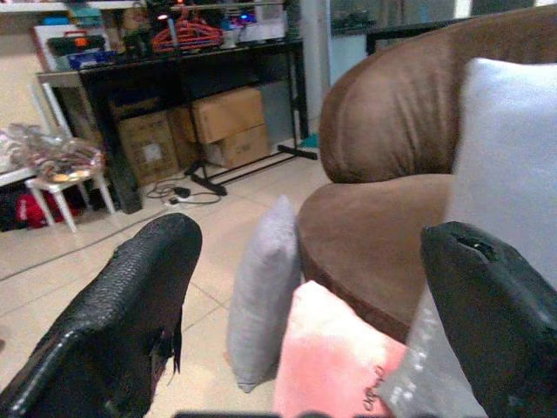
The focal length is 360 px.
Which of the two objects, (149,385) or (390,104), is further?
(390,104)

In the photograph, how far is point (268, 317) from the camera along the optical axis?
2.523ft

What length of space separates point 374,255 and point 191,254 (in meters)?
0.542

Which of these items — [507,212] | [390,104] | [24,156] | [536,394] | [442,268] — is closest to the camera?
[536,394]

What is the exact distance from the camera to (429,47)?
88.6 cm

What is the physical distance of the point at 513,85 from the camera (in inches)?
12.19

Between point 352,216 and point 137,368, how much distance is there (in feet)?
2.173

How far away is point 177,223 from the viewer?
0.297ft

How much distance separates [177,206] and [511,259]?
6.061ft

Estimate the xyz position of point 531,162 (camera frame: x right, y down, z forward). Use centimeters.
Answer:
(19.4, -3.7, 27.7)

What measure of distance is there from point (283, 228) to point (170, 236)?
0.693 m

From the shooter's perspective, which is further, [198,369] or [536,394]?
[198,369]

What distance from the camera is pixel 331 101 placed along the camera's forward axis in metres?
0.886

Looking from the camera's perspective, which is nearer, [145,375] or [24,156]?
[145,375]

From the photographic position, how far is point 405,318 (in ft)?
1.707

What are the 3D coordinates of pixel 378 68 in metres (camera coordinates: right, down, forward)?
(0.235, -0.349, 0.879)

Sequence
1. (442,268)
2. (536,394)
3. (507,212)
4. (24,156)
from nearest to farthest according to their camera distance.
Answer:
(536,394)
(442,268)
(507,212)
(24,156)

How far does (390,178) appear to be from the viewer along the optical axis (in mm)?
916

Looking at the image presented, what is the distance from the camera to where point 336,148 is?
881mm

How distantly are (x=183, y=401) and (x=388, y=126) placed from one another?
2.717 ft

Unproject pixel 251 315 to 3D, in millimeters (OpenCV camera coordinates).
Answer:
(-71, 234, 780)

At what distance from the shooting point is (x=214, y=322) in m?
1.063

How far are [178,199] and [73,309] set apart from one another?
1.815 meters
